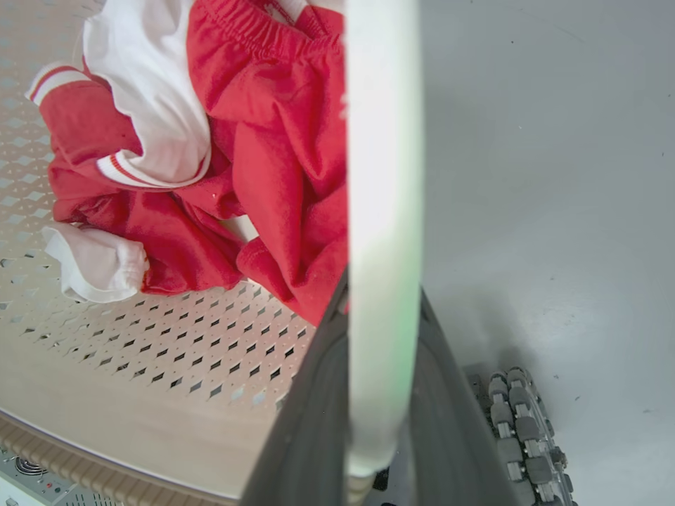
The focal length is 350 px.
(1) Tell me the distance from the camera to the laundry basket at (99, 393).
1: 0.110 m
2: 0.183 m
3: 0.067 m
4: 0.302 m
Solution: 2: 0.183 m
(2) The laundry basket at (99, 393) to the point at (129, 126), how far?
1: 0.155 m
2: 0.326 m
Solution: 1: 0.155 m
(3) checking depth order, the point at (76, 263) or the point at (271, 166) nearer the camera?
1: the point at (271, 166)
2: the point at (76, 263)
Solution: 1: the point at (271, 166)
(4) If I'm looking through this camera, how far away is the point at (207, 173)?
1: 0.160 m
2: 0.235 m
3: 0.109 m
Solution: 2: 0.235 m
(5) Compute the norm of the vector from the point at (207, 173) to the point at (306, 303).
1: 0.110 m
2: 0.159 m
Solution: 1: 0.110 m
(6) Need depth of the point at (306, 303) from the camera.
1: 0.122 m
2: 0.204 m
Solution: 2: 0.204 m
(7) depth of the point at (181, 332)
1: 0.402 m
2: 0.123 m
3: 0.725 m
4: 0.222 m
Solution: 4: 0.222 m
